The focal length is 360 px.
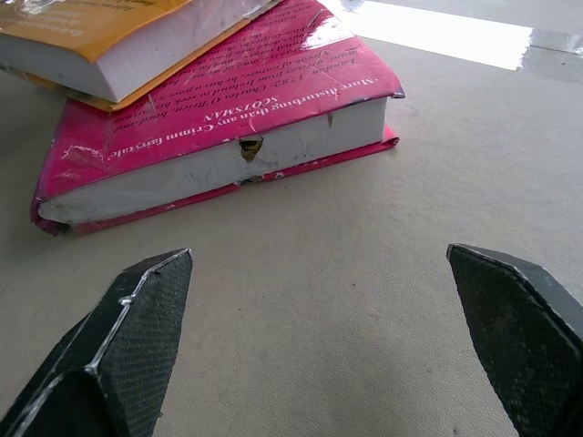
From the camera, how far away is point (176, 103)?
0.17m

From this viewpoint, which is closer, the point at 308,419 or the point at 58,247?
the point at 308,419

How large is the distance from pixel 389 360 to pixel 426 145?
108 millimetres

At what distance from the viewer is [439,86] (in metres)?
0.20

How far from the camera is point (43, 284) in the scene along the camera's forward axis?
0.487 feet

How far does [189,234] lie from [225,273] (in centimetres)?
2.8

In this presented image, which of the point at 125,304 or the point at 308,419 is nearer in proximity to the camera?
the point at 125,304

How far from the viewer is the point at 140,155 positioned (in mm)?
151

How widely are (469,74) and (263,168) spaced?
0.14 meters

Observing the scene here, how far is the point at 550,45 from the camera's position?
0.22 m

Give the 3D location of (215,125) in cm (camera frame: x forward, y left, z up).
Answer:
(15.6, 3.1, 4.0)

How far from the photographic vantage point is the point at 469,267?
89mm

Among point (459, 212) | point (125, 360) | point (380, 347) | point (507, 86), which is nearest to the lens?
point (125, 360)

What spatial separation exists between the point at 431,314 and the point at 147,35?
0.571 ft

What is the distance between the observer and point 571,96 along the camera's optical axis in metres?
0.19

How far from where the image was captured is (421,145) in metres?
0.17

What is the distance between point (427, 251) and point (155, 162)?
4.47 inches

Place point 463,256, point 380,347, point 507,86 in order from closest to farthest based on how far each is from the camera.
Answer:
point 463,256, point 380,347, point 507,86

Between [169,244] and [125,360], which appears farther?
[169,244]

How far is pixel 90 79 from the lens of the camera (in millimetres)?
169

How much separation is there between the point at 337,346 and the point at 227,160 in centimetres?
8.8

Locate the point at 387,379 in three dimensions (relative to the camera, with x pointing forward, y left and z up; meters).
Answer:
(0.109, -0.031, -0.049)

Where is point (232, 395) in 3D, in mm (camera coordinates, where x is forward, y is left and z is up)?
(112, 17, -56)
